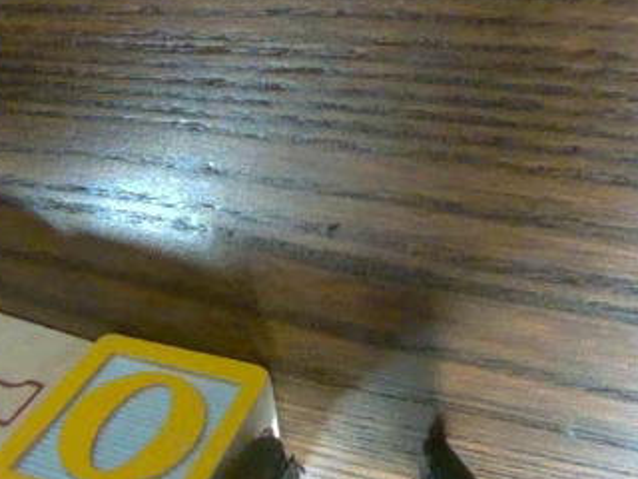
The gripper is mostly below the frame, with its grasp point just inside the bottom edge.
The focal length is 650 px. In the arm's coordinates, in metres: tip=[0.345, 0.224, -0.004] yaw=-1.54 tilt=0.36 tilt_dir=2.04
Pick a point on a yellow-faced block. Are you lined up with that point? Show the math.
Yellow-faced block: pixel (102, 468)
Where the gripper would land: (358, 440)
Offset right in the image ≈ -0.026 m
Offset up in the image ≈ 0.013 m (measured parallel to the ground, though from here the point appears below the landing spot)
Image right, in the arm's axes = (cos(yaw), sin(yaw)) = (cos(-1.54), sin(-1.54)) = (0.031, -1.000)
Image up, in the arm's axes = (-sin(yaw), cos(yaw)) = (1.000, 0.031)
Move = offset right * image right + offset up * image up = -0.026 * (0.031, -1.000) + 0.013 * (1.000, 0.031) = (0.012, 0.026) m
New position = tip + move = (0.345, 0.224) + (0.012, 0.026) = (0.357, 0.250) m
Length of the move = sqrt(0.012^2 + 0.026^2) = 0.029 m
Lined up (within 0.02 m)? 0.029 >= 0.02, so no
